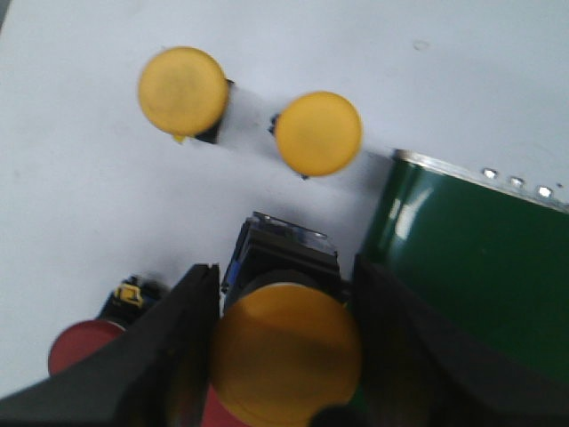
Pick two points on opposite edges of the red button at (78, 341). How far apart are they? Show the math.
Physical size ≈ 3.2 cm
Endpoints: (48, 359), (112, 322)
Size in pixels = √((112 - 48)² + (359 - 322)²) = 74 px
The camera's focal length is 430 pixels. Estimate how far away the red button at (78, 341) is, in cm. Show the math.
Distance from the camera = focal length · physical size / size in pixels = 430 · 3.2 / 74 = 18.6 cm
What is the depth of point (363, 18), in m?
0.261
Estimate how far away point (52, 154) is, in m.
0.258
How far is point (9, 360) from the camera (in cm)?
26.6
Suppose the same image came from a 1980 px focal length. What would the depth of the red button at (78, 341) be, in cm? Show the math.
Distance from the camera = focal length · physical size / size in pixels = 1980 · 3.2 / 74 = 85.6 cm
